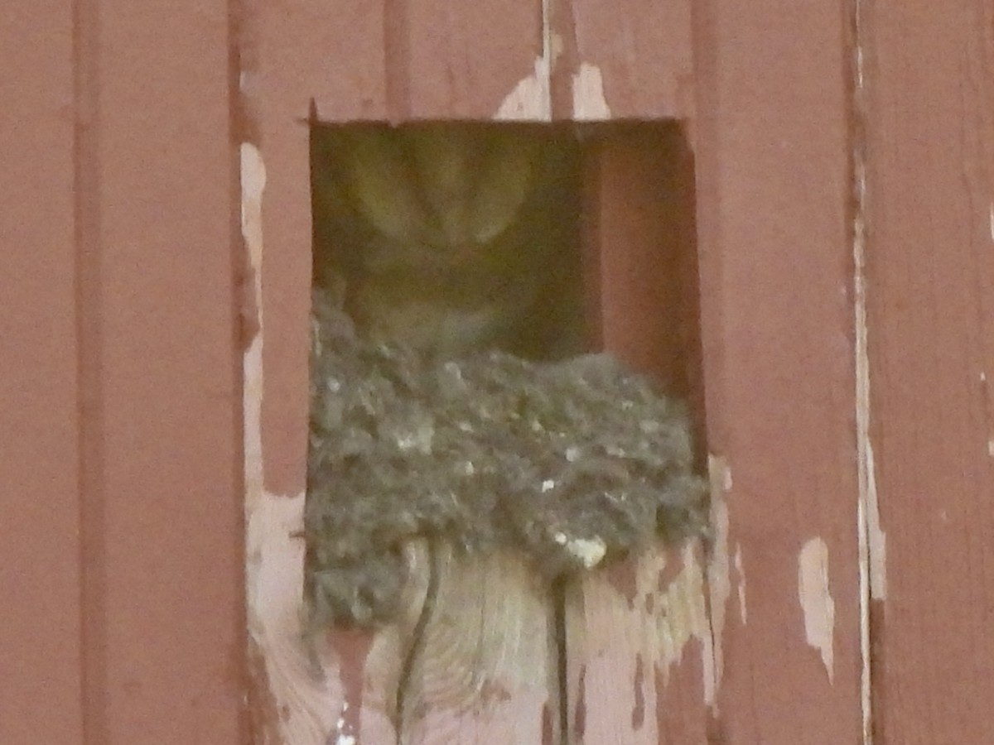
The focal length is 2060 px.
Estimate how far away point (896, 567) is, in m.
0.925
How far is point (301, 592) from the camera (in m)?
0.884
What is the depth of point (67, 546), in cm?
86.9
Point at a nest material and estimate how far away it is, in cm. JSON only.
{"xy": [480, 463], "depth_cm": 90.4}
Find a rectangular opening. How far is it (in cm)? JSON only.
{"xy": [491, 285], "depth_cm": 100.5}
